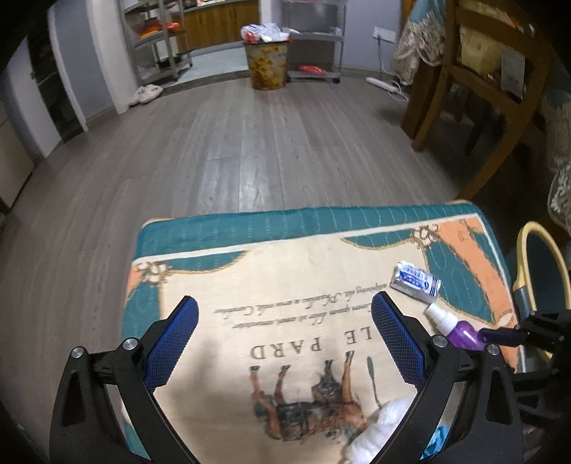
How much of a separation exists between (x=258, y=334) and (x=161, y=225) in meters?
0.173

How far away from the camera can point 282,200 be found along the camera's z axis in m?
0.569

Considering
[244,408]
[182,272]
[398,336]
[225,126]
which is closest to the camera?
[398,336]

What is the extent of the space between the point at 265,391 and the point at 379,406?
0.105 meters

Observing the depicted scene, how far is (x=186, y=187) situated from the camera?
604 mm

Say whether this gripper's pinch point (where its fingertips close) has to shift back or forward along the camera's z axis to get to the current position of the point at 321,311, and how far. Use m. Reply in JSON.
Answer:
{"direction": "forward", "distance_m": 0.063}

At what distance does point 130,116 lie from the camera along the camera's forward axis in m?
1.008

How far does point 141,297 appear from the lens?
0.635 feet

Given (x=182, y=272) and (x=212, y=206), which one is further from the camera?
(x=212, y=206)

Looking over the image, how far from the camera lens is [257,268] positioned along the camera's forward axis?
21.5 centimetres

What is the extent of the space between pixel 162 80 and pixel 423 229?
2093 millimetres

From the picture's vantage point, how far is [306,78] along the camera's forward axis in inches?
42.41

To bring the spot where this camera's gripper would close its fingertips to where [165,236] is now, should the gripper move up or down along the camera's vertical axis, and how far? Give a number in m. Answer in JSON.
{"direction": "up", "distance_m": 0.033}

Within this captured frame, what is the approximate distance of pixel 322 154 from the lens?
26.56 inches

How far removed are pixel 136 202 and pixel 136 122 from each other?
2.518 ft

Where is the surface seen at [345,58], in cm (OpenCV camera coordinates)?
(39.5, -118.4, 107.2)

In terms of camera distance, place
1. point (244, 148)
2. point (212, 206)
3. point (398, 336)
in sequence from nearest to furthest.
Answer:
point (398, 336) < point (212, 206) < point (244, 148)

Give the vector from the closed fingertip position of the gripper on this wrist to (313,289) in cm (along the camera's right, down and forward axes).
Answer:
(2.6, 1.7, 7.4)

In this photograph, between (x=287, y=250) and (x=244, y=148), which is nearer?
(x=287, y=250)

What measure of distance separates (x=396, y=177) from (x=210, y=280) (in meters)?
0.636

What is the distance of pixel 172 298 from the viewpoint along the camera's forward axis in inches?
7.71

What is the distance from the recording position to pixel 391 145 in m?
0.720

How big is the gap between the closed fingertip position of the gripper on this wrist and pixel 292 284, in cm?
7.8

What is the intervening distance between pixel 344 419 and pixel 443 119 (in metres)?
1.467

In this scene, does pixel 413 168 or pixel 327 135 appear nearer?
pixel 413 168

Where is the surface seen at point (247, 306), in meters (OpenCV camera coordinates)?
(-0.036, 0.066, 0.196)

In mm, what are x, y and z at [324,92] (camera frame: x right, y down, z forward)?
(205, -762, 979)
